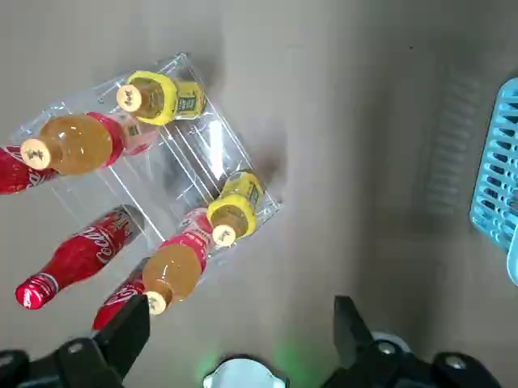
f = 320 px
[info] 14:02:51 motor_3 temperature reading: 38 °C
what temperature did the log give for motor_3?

38 °C

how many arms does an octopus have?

an octopus has eight arms.

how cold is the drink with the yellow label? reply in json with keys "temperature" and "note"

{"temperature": null, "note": "can't tell from a photo"}

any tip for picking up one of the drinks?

grip it gently around the middle

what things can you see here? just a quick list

drink bottles, clear plastic tray, blue plastic basket, black gripper fingers

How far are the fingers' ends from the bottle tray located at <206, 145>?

0.450 metres.

